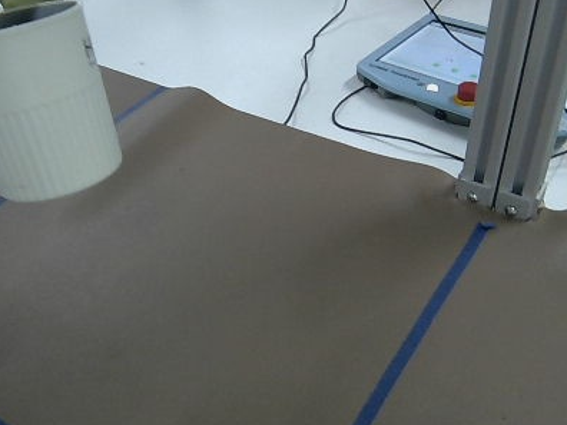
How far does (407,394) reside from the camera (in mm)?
448

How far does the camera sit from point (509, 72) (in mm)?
499

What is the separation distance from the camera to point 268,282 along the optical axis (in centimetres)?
52.9

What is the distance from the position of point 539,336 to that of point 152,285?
0.292m

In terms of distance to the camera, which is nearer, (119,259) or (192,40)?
(119,259)

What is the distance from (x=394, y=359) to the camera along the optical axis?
46.9 cm

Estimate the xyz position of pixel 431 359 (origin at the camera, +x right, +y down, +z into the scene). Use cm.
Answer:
(10.3, 10.2, 46.8)

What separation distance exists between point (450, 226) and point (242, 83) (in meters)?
0.495

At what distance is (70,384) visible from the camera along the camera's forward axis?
46.0cm

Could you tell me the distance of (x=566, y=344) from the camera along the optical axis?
18.72 inches

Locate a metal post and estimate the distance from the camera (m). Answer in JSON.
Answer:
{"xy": [534, 29], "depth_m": 0.472}

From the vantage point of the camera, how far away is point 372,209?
59.2 cm

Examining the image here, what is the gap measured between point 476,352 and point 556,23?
0.234 meters

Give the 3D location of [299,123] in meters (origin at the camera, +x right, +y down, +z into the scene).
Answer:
(0.022, -0.120, 0.890)

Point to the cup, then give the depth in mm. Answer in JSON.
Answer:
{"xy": [36, 115], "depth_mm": 388}

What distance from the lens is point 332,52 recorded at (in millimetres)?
1035

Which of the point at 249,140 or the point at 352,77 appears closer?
the point at 249,140

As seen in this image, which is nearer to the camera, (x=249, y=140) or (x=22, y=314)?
(x=22, y=314)

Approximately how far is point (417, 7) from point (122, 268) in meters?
0.803
